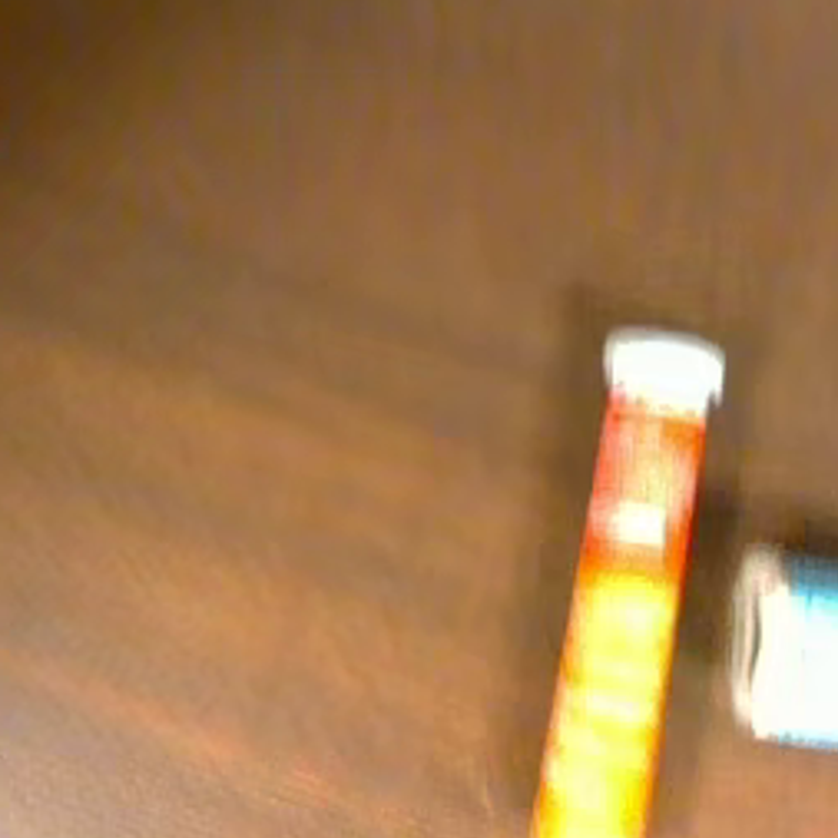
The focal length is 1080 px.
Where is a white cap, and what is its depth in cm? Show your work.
Pixel: (667, 369)
Edges: (603, 353), (719, 382)
Apparent size = √((719 − 603)² + (382 − 353)²) = 120 px
Physical size ≈ 3.3 cm
Depth = focal length × physical size / apparent size = 1080 × 3.3 / 120 = 29.7 cm
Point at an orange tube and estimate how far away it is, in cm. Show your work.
Pixel: (591, 783)
Edges: (574, 598), (673, 613)
Apparent size = √((673 − 574)² + (613 − 598)²) = 100 px
Physical size ≈ 2.6 cm
Depth = focal length × physical size / apparent size = 1080 × 2.6 / 100 = 28.1 cm
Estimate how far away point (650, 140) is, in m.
0.35
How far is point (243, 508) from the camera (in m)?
0.33
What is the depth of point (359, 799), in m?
0.30
